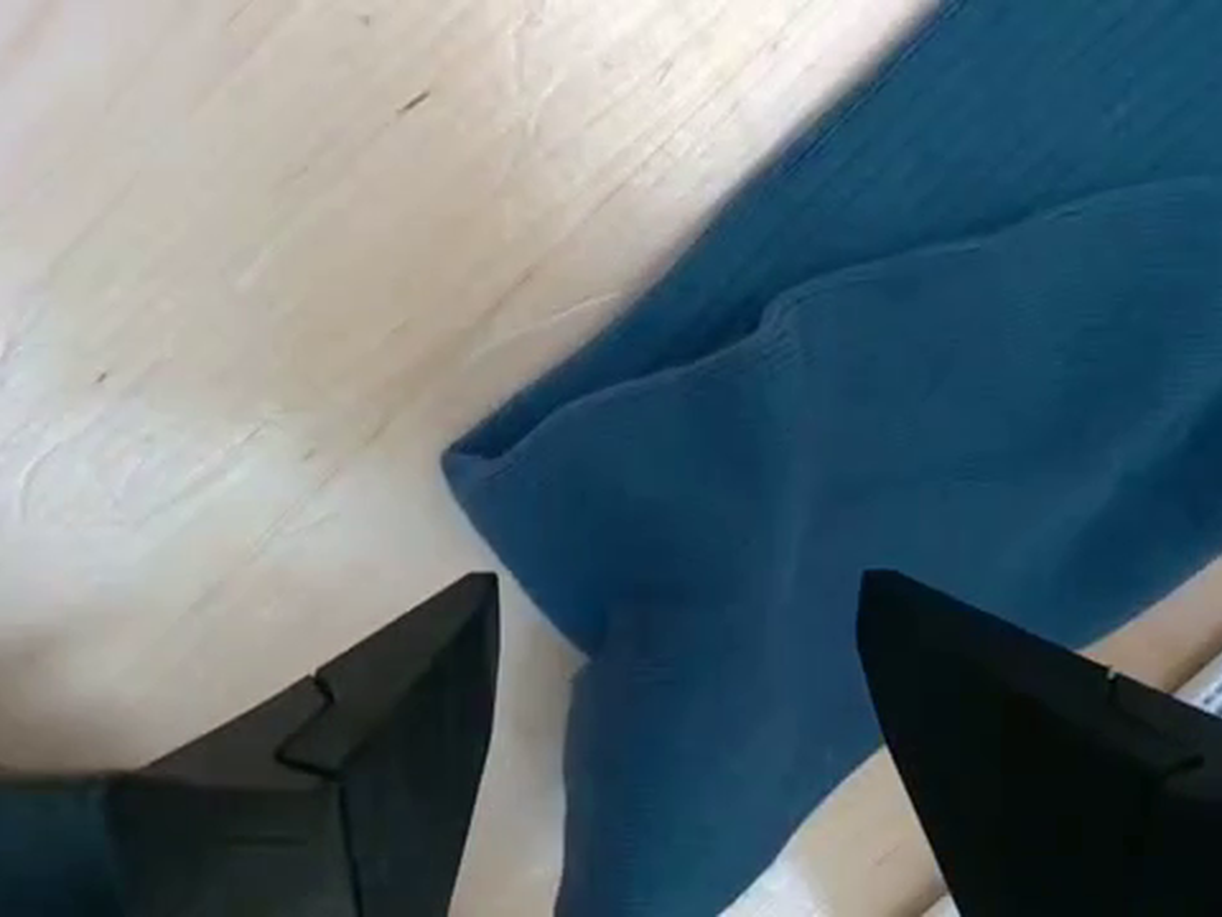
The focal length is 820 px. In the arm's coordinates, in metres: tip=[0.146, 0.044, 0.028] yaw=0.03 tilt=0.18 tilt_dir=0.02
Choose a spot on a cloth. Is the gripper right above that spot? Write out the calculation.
Cloth: at (976, 373)
Going straight down, the gripper lands at: (634, 525)
Error right in the picture ≈ 0.062 m
Error up in the picture ≈ 0.020 m
Picture right, in the arm's axes = (cos(yaw), sin(yaw)) = (cos(0.03), sin(0.03)) = (1.000, 0.030)
Picture up, in the arm's axes = (-sin(yaw), cos(yaw)) = (-0.030, 1.000)
Move = error right × picture right + error up × picture up = 0.062 × (1.000, 0.030) + 0.020 × (-0.030, 1.000) = (0.061, 0.022) m
New position = tip + move = (0.146, 0.044) + (0.061, 0.022) = (0.207, 0.066) m
Length of the move = √(0.061² + 0.022²) = 0.065 m
Lined up (within 0.02 m)? 0.065 ≥ 0.02, so no
